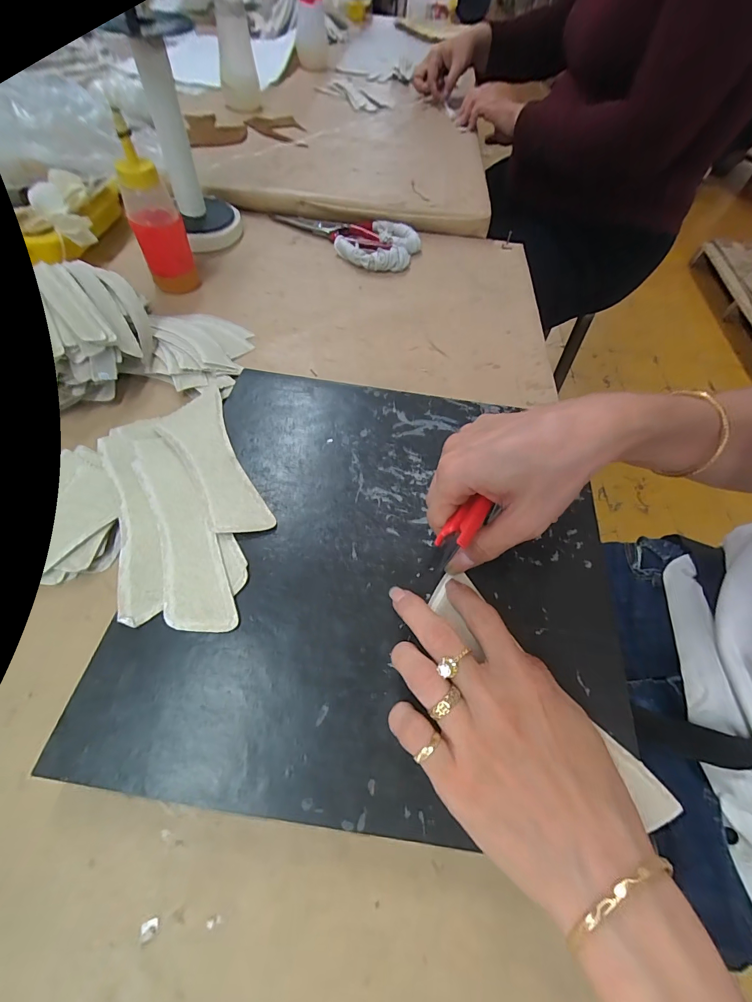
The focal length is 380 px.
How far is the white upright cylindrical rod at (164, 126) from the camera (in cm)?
44.5
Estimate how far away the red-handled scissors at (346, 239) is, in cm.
53.2
